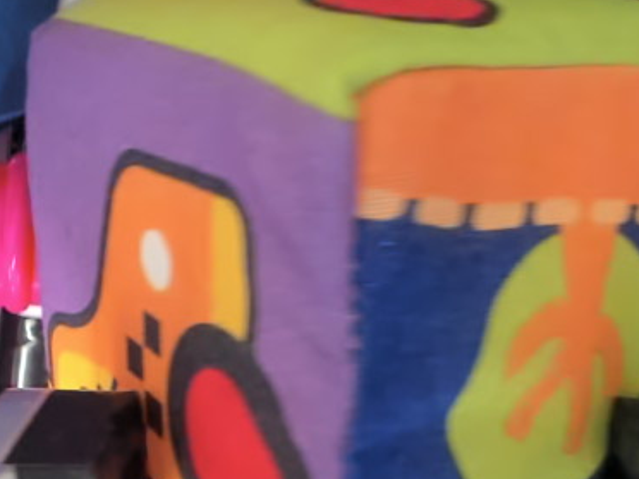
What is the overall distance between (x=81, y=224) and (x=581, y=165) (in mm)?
68

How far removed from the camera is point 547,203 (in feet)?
0.282

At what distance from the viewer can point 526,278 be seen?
8.7 cm

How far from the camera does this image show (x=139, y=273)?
0.360ft

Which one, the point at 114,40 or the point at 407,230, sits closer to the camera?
the point at 407,230

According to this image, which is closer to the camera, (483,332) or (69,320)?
(483,332)

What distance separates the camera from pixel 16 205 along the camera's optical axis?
0.146 m

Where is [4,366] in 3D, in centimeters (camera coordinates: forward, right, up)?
(18.5, -6.4, -2.6)

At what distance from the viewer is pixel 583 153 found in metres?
0.087

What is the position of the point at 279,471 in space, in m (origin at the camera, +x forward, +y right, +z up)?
(0.091, -0.004, -0.024)

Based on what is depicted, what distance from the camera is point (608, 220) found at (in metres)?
0.092

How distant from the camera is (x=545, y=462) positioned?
98mm

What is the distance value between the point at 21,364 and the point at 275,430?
0.107 m

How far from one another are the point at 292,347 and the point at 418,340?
12 mm

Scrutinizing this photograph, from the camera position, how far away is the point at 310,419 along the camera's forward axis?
0.284 feet

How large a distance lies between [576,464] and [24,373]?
0.395ft

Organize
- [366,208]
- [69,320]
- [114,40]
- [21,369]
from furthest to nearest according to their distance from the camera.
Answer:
1. [21,369]
2. [69,320]
3. [114,40]
4. [366,208]

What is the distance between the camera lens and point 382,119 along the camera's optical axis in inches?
2.97

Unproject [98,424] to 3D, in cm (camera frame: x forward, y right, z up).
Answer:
(10.5, -2.5, -2.1)

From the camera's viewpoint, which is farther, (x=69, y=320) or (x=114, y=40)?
(x=69, y=320)

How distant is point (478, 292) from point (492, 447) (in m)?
0.018

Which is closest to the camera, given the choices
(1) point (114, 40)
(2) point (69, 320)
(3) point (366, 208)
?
(3) point (366, 208)

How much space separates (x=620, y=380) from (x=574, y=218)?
0.082ft
